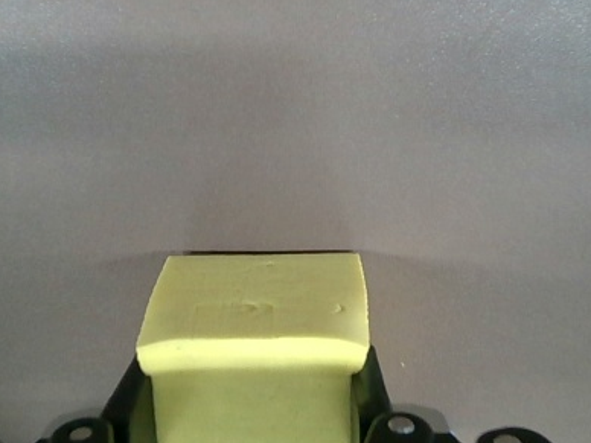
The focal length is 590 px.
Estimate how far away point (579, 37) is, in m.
0.182
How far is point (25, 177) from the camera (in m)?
0.197
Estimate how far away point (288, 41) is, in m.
0.185
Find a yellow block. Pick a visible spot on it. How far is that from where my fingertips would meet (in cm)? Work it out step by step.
Where the fingertips would meet: at (255, 373), depth ~ 16.4 cm
Yellow block: at (252, 347), depth ~ 13.5 cm
Ahead = object depth - fingertip depth = 13.5 - 16.4 = -2.9 cm
Right of the fingertips ~ 0.1 cm
Down from the fingertips ~ -1.6 cm
Straight-line distance = sqrt(ahead**2 + right**2 + down**2) = sqrt((-2.9)**2 + 0.1**2 + (-1.6)**2) = 3.3 cm
